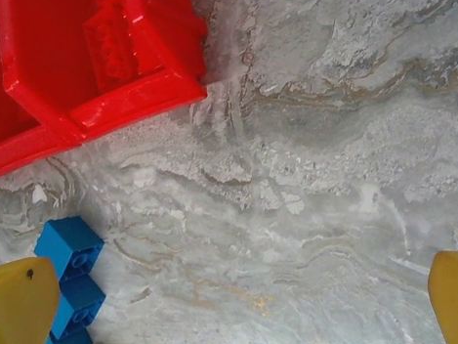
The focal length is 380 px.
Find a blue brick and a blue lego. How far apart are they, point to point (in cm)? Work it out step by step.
Blue brick: at (67, 240), depth ≈ 29.9 cm
Blue lego: at (80, 343), depth ≈ 30.9 cm
Offset in the image plane ≈ 8.7 cm
Depth offset = 30.9 - 29.9 = 1.0 cm
Straight-line distance = √(offset in the image plane² + depth offset²) = √(8.7² + 1.0²) = 8.8 cm
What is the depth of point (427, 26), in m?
0.212
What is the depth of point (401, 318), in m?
0.209
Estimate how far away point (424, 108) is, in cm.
21.0
